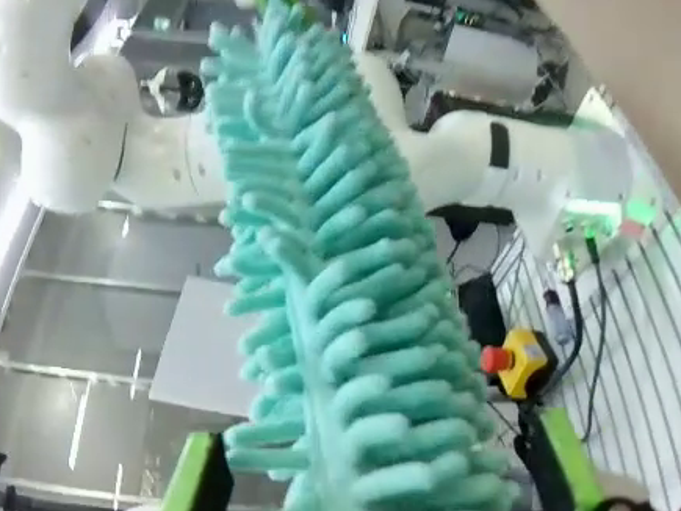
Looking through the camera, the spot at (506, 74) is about 204.2cm away.
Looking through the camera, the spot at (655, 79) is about 42.7cm away.
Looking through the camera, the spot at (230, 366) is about 81.6cm away.
